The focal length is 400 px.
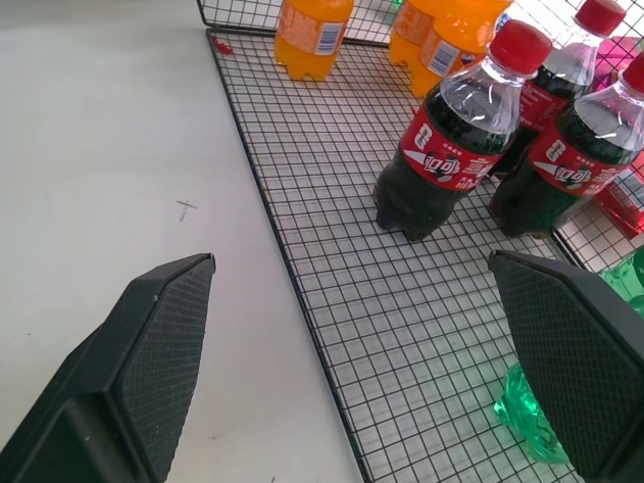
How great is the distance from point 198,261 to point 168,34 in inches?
14.31

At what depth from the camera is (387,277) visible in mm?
288

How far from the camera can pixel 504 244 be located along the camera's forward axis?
34.6 centimetres

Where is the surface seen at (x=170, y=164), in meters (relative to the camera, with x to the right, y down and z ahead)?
(-0.107, -0.055, 0.284)

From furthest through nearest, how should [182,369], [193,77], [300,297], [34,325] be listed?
[193,77] > [300,297] > [34,325] > [182,369]

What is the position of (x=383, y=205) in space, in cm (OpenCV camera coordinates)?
(4.6, -2.7, 29.9)

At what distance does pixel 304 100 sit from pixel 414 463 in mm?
308

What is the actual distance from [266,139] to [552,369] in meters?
0.291

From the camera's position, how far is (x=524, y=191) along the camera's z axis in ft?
1.054

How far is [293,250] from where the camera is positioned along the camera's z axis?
10.81 inches

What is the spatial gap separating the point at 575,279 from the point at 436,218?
0.220 metres

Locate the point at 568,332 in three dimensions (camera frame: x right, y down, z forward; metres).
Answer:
(0.044, 0.016, 0.072)

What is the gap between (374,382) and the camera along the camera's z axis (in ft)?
0.785

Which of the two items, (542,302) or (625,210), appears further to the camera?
(625,210)

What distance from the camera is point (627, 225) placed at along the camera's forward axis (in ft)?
1.214

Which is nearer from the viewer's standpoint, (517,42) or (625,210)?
(517,42)

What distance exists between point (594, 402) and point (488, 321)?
9.53 inches

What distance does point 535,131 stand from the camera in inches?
12.84

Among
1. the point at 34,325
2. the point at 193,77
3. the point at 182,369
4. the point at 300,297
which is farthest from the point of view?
the point at 193,77

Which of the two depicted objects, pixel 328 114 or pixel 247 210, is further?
pixel 328 114

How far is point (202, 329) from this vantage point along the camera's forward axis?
0.302 ft

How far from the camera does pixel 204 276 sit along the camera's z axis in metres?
0.093

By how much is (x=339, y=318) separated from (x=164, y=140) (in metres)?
0.182
